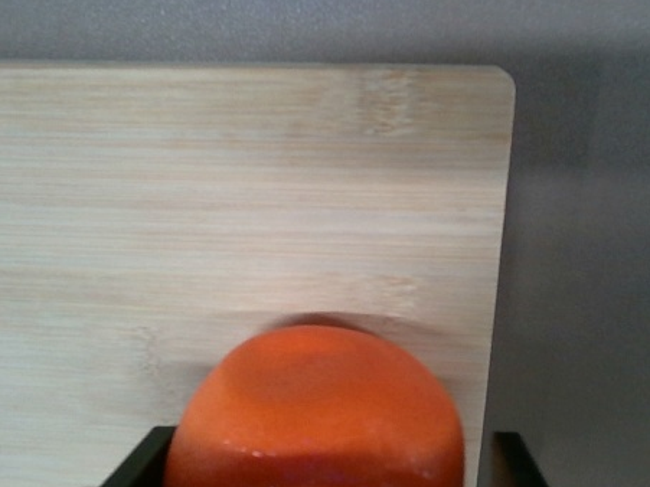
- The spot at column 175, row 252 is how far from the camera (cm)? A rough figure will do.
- Looks like 16 centimetres.
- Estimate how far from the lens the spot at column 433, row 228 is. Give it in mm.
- The camera is 147 millimetres from the spot at column 433, row 228.
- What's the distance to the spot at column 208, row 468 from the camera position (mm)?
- Close to 122 millimetres.
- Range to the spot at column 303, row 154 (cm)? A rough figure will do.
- About 15 centimetres from the camera.
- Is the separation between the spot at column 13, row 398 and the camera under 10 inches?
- Yes
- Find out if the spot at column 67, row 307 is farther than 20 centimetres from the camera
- No
